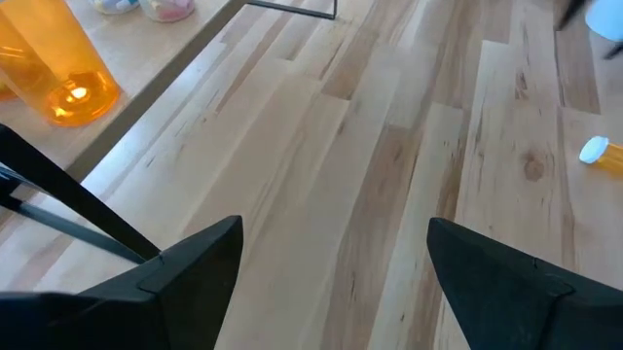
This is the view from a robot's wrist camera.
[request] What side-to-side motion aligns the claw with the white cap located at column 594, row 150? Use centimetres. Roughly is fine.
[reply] Around 26 centimetres to the right.
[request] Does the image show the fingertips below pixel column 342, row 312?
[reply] No.
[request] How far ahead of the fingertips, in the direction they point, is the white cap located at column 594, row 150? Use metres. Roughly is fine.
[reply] About 0.20 metres.
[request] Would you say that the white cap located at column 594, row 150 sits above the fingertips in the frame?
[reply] Yes.
